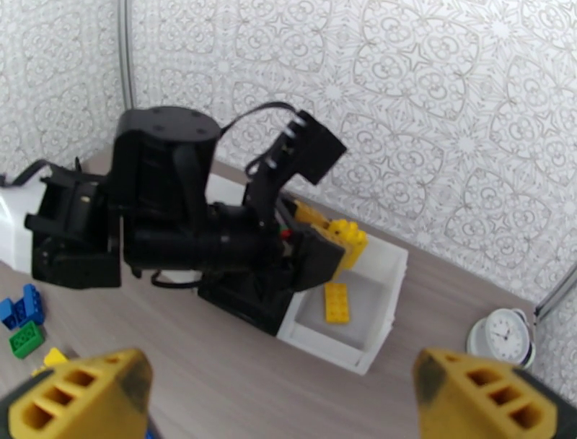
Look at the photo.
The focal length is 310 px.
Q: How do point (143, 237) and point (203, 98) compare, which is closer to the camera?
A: Point (143, 237).
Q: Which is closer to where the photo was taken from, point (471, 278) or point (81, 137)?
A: Point (471, 278).
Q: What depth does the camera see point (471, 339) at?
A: 36.8 cm.
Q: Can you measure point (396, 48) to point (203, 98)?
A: 44.1 cm.
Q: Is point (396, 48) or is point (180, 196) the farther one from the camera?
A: Point (396, 48).
